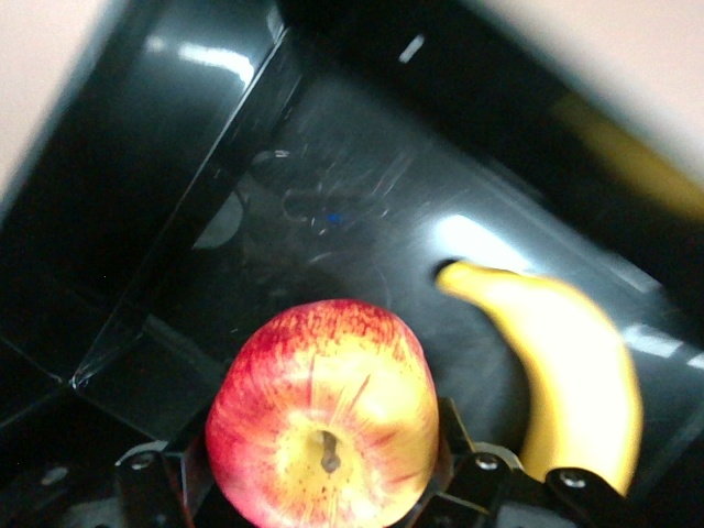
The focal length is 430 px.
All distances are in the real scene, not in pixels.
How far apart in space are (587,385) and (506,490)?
112 mm

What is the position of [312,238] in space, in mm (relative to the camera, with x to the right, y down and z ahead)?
(-22, -16, 218)

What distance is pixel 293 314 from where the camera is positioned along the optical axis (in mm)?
129

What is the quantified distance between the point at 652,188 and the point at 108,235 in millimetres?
202

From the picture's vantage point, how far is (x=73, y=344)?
8.03 inches

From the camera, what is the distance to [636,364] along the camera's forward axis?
0.762 ft

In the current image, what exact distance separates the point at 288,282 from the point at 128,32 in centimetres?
13.1

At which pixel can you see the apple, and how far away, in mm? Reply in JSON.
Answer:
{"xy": [320, 411], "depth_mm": 108}

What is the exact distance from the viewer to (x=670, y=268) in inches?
7.62

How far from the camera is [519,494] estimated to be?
10.2cm

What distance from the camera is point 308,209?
8.48 inches

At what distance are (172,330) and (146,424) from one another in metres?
0.055

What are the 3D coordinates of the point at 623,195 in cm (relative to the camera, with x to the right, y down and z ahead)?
(10.0, -2.7, 15.8)

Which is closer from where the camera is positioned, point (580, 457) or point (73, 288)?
point (73, 288)

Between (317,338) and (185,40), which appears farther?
(185,40)

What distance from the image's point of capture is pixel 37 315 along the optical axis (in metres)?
0.161

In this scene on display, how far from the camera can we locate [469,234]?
0.719 feet

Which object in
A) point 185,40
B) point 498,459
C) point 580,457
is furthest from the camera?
point 580,457
